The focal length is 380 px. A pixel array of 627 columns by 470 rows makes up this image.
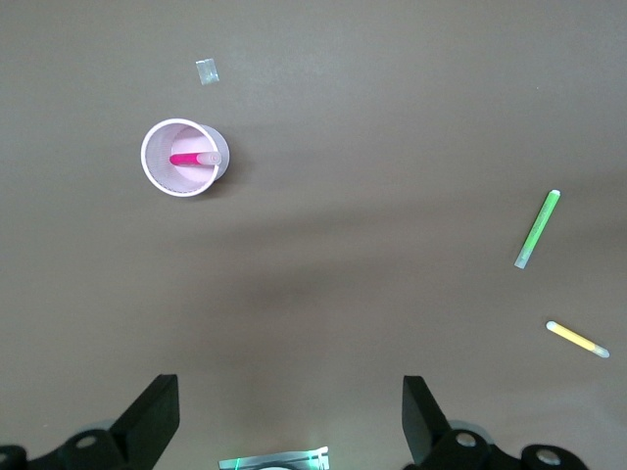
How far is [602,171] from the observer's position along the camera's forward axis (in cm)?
57.3

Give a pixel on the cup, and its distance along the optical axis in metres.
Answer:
(150, 166), 0.454 metres

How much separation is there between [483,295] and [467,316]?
44 millimetres

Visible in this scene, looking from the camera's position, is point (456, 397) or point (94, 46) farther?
point (456, 397)

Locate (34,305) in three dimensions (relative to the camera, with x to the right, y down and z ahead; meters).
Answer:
(-0.429, 0.100, 0.573)

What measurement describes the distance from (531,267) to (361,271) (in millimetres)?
277

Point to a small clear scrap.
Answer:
(208, 72)

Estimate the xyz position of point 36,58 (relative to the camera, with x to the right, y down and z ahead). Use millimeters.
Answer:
(-364, -236, 490)

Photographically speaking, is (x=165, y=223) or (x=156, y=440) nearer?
(x=156, y=440)

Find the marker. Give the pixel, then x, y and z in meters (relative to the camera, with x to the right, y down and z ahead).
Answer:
[184,159], at (-0.172, -0.105, 0.495)

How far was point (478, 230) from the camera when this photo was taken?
58.6 centimetres

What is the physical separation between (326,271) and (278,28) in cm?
34.7

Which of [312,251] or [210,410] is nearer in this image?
[312,251]

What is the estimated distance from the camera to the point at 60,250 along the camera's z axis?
554 mm

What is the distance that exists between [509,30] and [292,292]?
484 mm

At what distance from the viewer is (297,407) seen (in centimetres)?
64.7

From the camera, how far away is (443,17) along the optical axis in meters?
0.507

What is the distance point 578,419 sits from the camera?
2.263 feet

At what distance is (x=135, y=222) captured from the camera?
55.1 cm

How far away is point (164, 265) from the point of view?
57.0 cm
